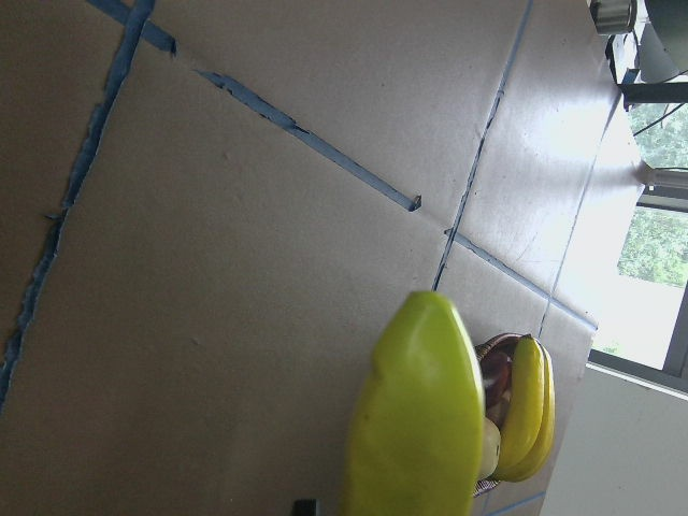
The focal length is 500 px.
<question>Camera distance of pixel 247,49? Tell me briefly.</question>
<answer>The camera is 12.6 inches from pixel 247,49.</answer>
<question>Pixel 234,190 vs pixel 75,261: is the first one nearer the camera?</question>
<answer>No.</answer>
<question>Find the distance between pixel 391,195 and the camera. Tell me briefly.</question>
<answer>Estimated at 18.4 inches.</answer>
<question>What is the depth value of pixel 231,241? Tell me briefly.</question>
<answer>The depth is 13.5 inches.</answer>
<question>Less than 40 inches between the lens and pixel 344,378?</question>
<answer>Yes.</answer>
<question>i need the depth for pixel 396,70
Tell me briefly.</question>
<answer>17.1 inches or so.</answer>
